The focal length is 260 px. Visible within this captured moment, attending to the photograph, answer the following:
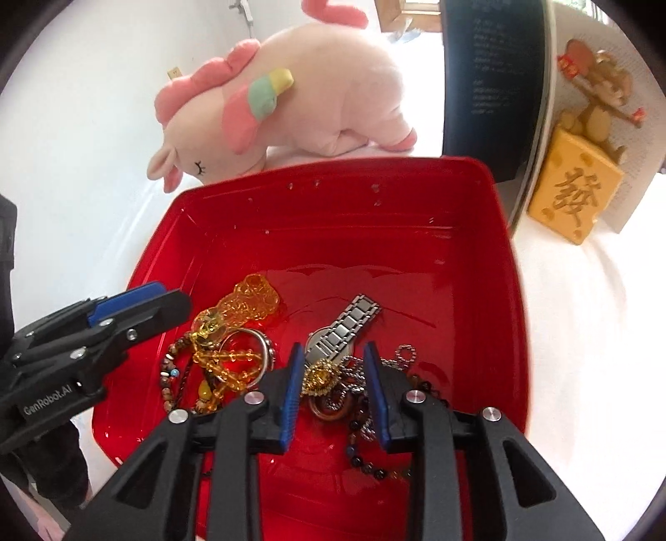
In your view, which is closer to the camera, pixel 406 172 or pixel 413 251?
pixel 406 172

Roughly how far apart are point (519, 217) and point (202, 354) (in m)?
0.25

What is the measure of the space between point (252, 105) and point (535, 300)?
264 millimetres

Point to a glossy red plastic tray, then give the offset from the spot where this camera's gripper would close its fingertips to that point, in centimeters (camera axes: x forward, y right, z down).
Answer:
(506,291), offset (-3.2, 7.8, -3.3)

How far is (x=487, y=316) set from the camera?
123mm

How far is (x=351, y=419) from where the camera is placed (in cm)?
13.5

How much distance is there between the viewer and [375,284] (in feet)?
0.58

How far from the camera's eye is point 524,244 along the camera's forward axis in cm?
15.9

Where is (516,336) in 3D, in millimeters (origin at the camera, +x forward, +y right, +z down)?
(82, 74, 22)

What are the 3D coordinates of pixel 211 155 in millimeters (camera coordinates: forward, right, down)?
(211, -121, -128)

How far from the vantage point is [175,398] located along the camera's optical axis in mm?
166

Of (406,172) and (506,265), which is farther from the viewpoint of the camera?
(406,172)

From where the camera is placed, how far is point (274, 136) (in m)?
0.21

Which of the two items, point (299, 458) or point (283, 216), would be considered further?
point (283, 216)

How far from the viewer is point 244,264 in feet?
0.71

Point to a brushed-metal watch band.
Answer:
[354, 318]

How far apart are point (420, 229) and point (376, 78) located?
0.468 ft

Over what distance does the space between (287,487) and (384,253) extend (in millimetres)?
179

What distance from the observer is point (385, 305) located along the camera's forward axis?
0.17 metres

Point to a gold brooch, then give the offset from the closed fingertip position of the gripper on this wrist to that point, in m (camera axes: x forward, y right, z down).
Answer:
(319,376), offset (0.013, -0.009, 0.018)

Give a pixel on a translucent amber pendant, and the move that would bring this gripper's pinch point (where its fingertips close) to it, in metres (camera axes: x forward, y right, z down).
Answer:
[250, 297], offset (0.059, -0.064, -0.025)
